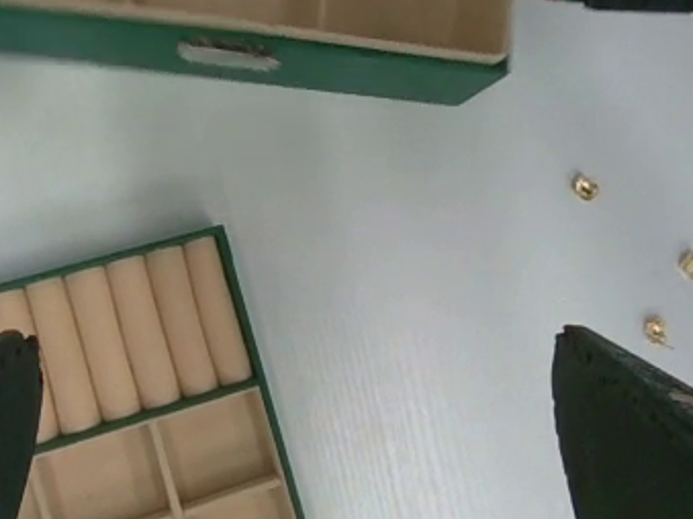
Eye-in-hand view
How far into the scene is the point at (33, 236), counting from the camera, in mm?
That's 370 mm.
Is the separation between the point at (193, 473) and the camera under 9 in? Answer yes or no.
No
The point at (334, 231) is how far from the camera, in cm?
Roughly 40.1 cm from the viewpoint.
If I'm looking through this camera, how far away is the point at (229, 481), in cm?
Maybe 37.7 cm.
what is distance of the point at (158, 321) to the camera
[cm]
About 36.3 cm from the camera.
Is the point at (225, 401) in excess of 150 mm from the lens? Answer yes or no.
Yes
